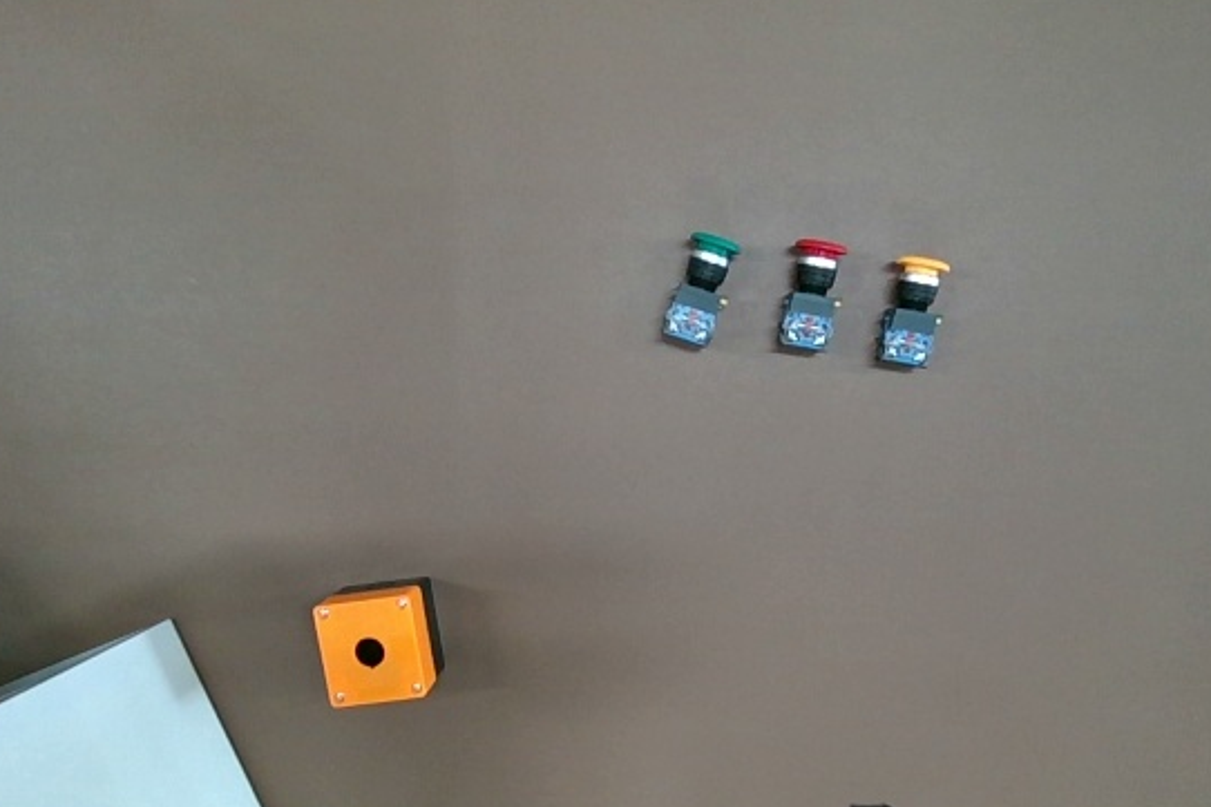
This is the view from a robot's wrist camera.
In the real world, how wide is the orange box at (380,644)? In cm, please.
about 8.6 cm
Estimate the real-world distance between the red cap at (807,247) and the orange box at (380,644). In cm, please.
about 42.8 cm
